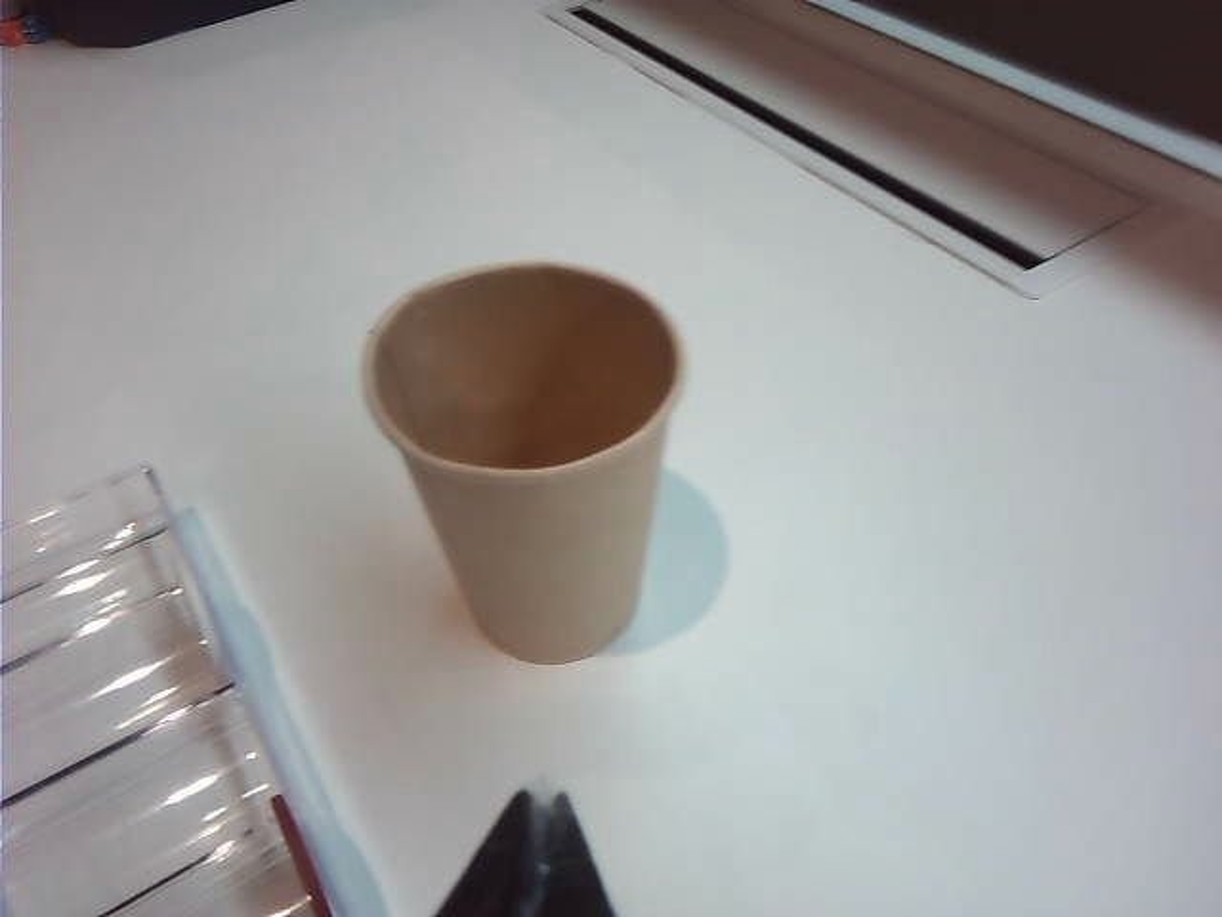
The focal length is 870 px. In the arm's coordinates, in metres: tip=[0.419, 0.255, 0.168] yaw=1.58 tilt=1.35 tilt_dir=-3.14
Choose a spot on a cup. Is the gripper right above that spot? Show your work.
Cup: at (524, 381)
Going straight down, the gripper lands: below the image
Gap right in the image ~ -0.020 m
Gap up in the image ~ 0.144 m
Image right, in the arm's axes = (cos(yaw), sin(yaw)) = (cos(1.58), sin(1.58)) = (-0.009, 1.000)
Image up, in the arm's axes = (-sin(yaw), cos(yaw)) = (-1.000, -0.009)
Move = gap right * image right + gap up * image up = -0.020 * (-0.009, 1.000) + 0.144 * (-1.000, -0.009) = (-0.144, -0.021) m
Goal = tip + move = (0.419, 0.255) + (-0.144, -0.021) = (0.275, 0.234) m
Distance to move = sqrt((-0.144)**2 + (-0.021)**2) = 0.146 m
Lined up (within 0.02 m)? 0.146 >= 0.02, so no
